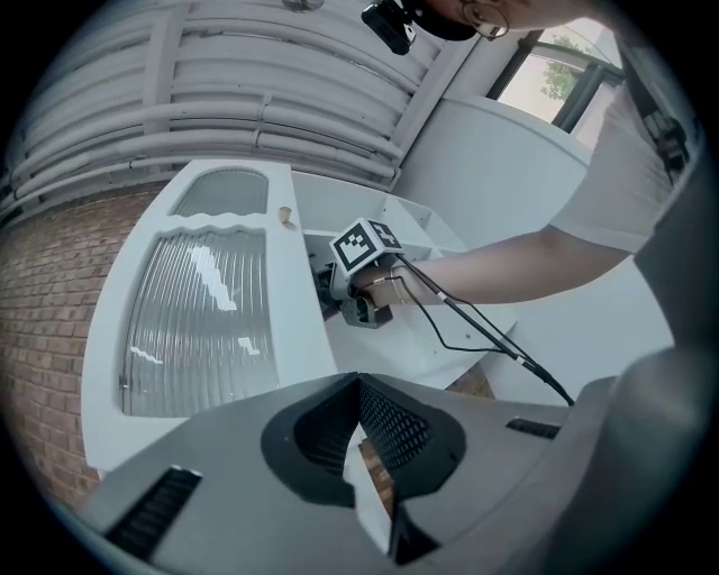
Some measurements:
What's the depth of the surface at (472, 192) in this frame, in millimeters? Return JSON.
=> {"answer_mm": 870}
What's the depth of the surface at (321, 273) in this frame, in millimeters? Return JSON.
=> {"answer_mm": 272}
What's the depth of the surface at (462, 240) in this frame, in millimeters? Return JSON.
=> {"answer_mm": 967}
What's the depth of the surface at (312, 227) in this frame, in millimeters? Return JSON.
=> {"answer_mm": 622}
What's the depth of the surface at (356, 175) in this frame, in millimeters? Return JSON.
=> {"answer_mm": 1157}
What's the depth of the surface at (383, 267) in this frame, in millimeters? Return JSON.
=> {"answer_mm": 250}
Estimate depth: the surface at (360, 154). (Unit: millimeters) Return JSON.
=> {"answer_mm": 1137}
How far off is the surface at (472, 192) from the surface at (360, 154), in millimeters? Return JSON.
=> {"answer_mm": 878}
